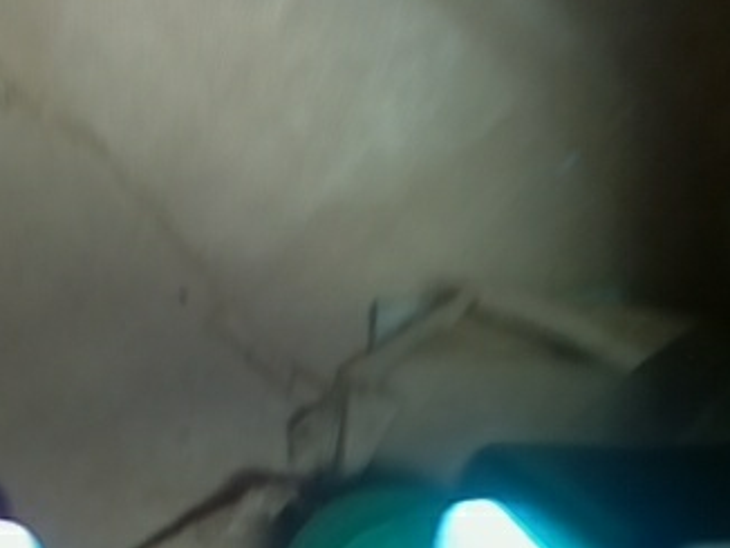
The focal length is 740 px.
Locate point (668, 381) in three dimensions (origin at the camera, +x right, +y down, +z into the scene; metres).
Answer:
(0.062, 0.022, 0.164)

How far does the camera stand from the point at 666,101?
0.145m

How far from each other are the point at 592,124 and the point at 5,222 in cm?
11.0

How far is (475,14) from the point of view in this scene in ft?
0.446

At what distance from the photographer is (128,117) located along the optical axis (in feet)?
0.415

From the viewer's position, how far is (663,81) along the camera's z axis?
0.143 metres

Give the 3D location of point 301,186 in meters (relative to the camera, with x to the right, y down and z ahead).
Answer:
(-0.011, -0.016, 0.139)

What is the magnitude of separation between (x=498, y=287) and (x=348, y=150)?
0.040m

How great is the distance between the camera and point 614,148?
148mm

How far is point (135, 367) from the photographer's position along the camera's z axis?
0.138 meters

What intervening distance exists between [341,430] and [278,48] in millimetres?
75

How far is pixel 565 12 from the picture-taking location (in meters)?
0.137

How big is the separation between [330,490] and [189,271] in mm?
53

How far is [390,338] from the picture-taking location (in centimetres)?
15.0

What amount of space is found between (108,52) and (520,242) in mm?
86

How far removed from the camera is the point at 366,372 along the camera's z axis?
0.149 metres

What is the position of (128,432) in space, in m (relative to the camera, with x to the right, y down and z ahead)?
(-0.045, 0.031, 0.140)
